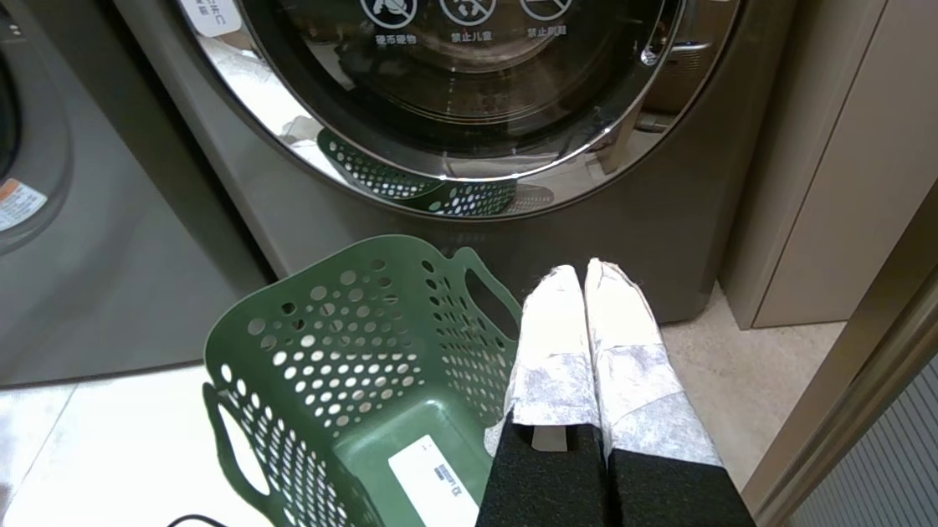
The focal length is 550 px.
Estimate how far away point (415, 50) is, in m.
0.516
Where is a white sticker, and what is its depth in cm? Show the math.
Pixel: (440, 498)
Edge pixels: (416, 510), (460, 482)
Apparent size = sqrt((460 - 416)**2 + (510 - 482)**2) = 52 px
Physical size ~ 6.7 cm
Depth = focal length * physical size / apparent size = 550 * 6.7 / 52 = 70.9 cm
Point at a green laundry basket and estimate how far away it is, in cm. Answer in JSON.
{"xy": [358, 356], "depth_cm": 72.1}
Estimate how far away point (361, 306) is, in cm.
67.8
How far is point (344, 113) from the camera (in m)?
0.556
